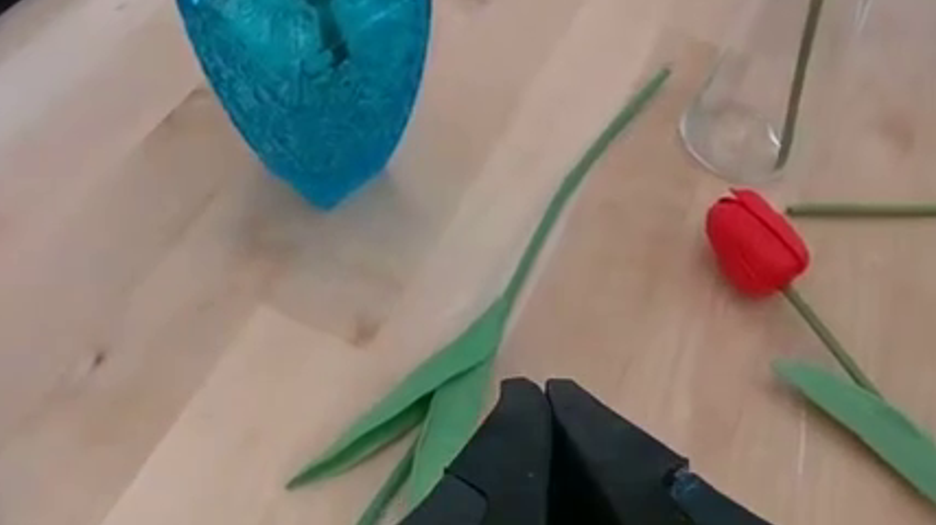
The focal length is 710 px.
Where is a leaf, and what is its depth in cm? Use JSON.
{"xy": [902, 445], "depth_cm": 26.7}
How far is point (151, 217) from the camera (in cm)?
30.0
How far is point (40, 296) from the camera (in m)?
0.278
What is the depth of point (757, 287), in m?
0.290
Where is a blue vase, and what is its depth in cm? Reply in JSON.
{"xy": [305, 12], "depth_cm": 23.5}
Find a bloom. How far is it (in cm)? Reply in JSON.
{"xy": [762, 252], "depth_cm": 28.5}
